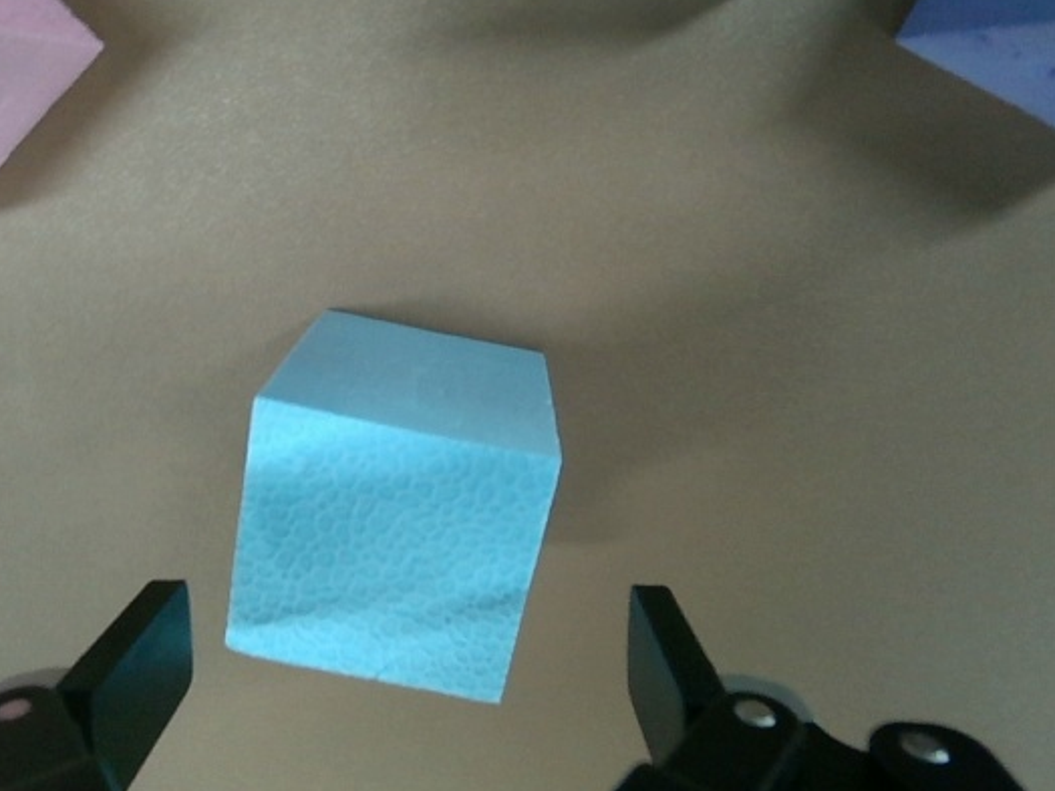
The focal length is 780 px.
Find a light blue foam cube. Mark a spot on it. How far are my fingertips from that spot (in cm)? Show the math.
Where the fingertips would meet: pixel (408, 631), depth ≈ 16.4 cm
Light blue foam cube: pixel (397, 504), depth ≈ 15.1 cm
Forward = object depth - fingertip depth = 15.1 - 16.4 = -1.3 cm
Right of the fingertips ≈ -0.1 cm
Down from the fingertips ≈ -3.0 cm
Straight-line distance = sqrt(forward^2 + right^2 + down^2) = sqrt((-1.3)^2 + (-0.1)^2 + (-3.0)^2) = 3.3 cm
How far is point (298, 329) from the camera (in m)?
0.206
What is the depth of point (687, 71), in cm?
18.4
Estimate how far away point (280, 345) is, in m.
0.207
